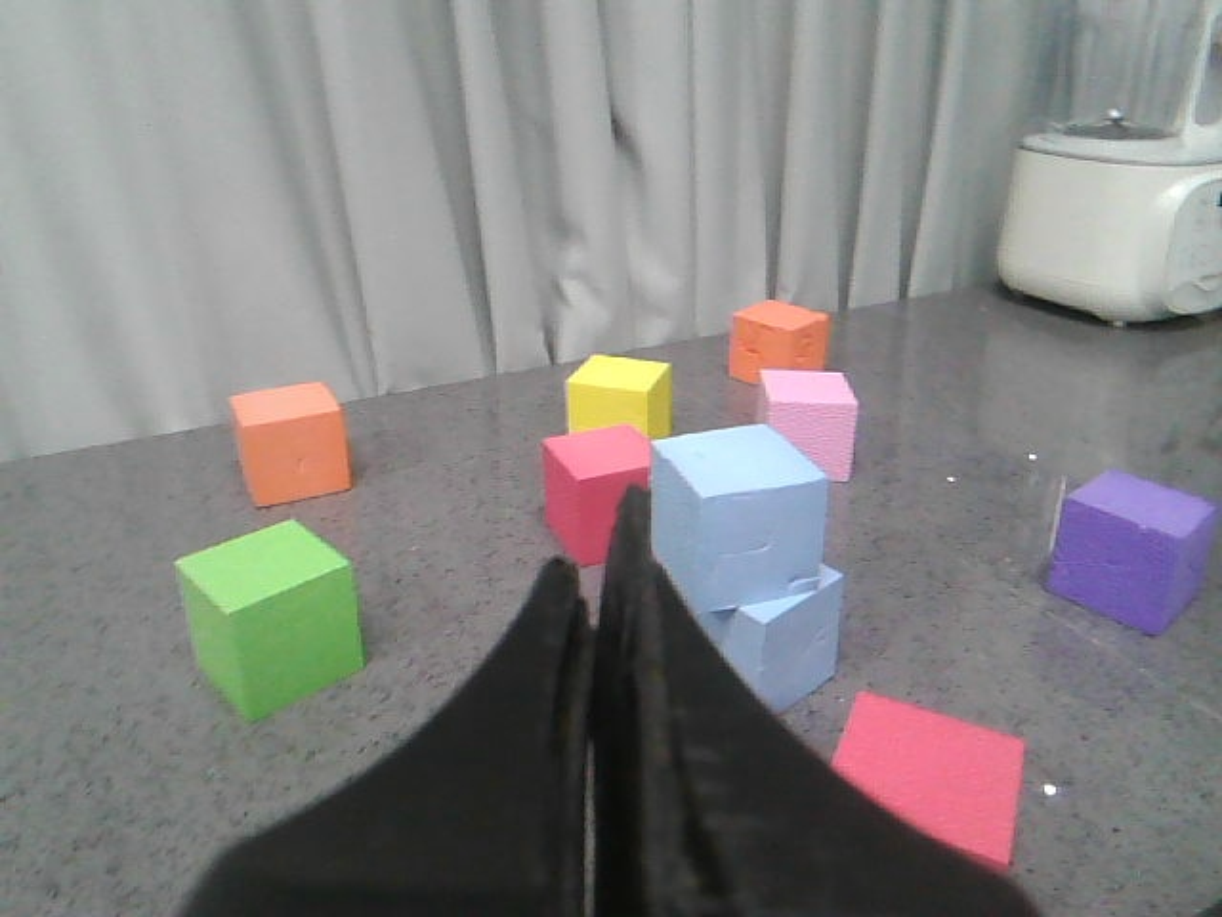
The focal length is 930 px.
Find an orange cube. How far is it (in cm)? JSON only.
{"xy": [291, 430], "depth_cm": 61.2}
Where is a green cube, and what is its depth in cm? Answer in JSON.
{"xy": [270, 597], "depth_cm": 42.3}
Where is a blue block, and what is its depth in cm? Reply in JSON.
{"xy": [739, 497], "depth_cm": 39.5}
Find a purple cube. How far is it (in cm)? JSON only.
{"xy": [1135, 539], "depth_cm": 49.2}
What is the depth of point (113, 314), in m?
0.69
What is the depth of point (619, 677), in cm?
10.2
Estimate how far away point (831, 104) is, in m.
0.92
